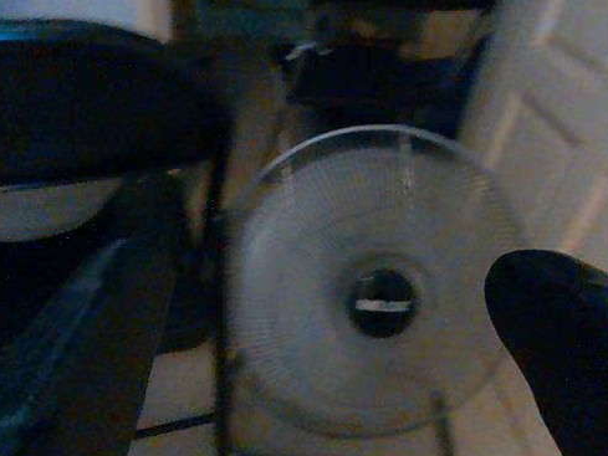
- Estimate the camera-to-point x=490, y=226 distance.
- 643 mm
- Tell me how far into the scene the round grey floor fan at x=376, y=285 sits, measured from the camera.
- 618 mm
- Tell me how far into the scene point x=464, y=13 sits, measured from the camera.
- 961 mm
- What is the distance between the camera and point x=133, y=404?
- 83 mm
